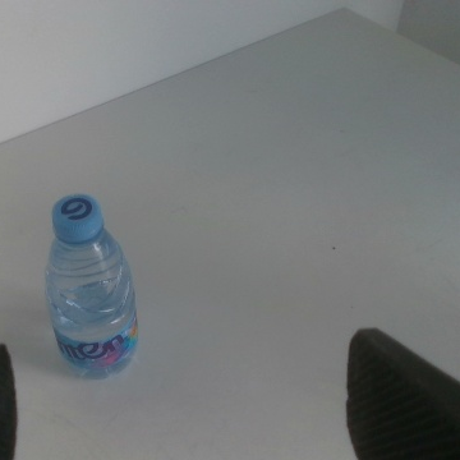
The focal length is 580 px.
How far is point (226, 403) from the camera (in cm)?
45.5
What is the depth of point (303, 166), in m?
0.665
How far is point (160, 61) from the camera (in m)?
0.743
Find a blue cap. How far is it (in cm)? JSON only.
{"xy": [76, 210], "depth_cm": 37.5}
